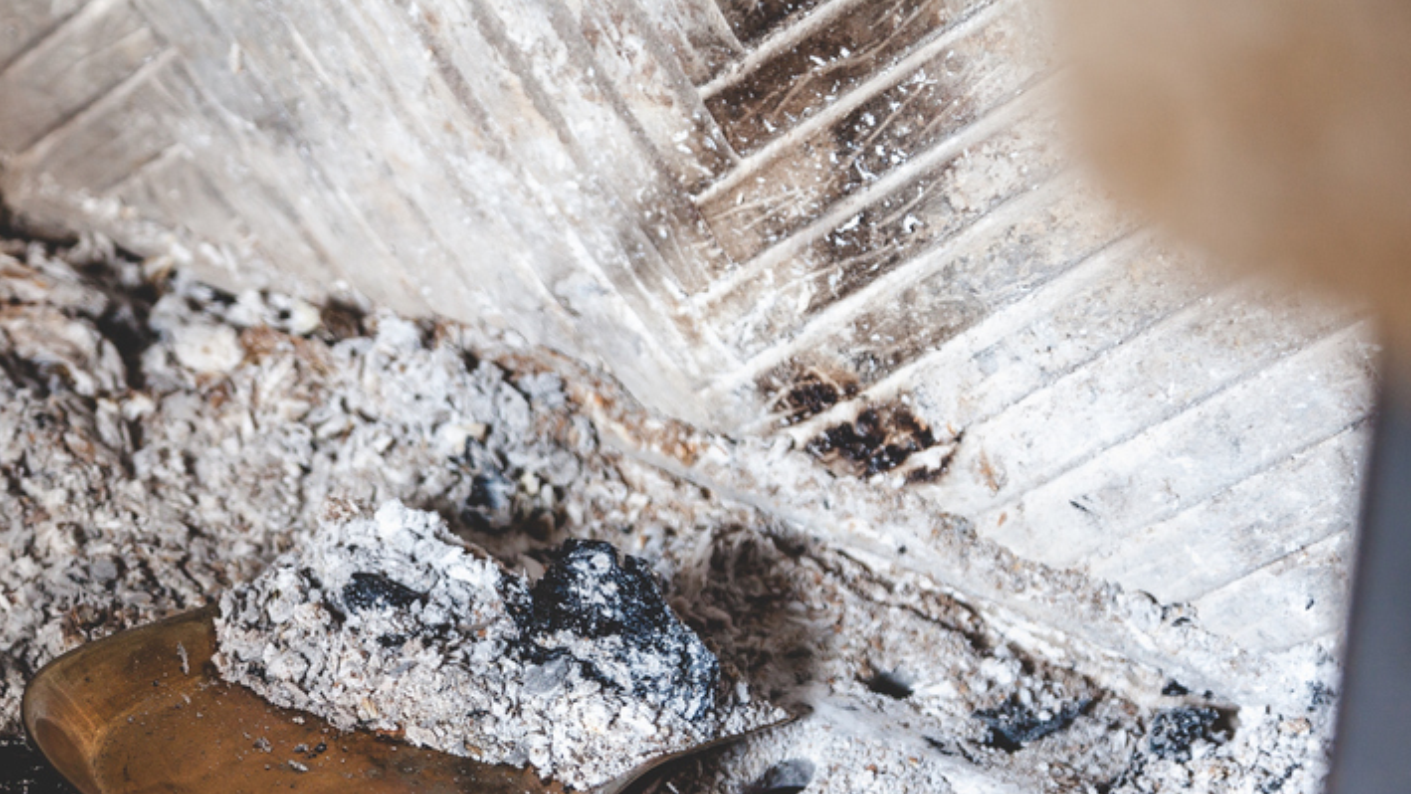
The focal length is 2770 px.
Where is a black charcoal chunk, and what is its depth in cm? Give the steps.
Pixel: (619, 629)
Opposite edges: (544, 574), (713, 701)
Size in the image = sqrt((713 - 544)^2 + (701 - 574)^2) = 211 px
Physical size ≈ 4.2 cm
Depth = focal length * physical size / size in the image = 2770 * 4.2 / 211 = 55.1 cm
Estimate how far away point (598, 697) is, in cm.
54.3
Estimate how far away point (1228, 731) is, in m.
0.570
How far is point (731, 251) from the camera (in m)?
0.602
